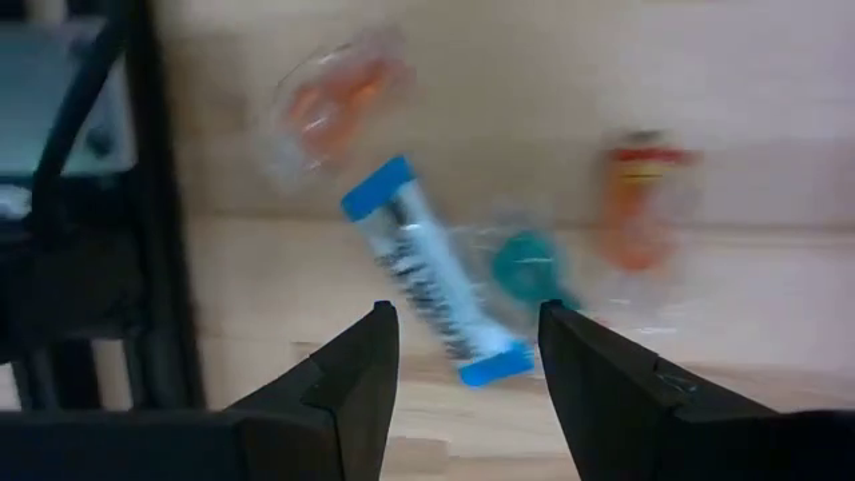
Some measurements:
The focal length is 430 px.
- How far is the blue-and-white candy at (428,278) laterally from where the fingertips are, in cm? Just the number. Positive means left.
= 1
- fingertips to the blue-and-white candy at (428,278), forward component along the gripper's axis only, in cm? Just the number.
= 5
